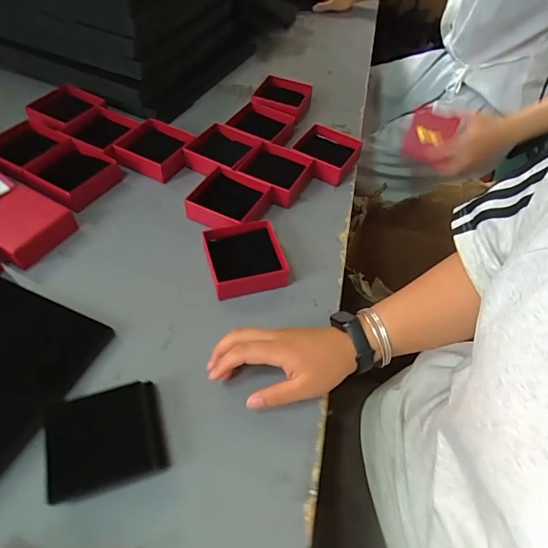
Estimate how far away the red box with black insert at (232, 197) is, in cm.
56.7
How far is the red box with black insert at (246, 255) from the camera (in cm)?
50.5
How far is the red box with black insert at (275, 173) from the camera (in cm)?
60.5
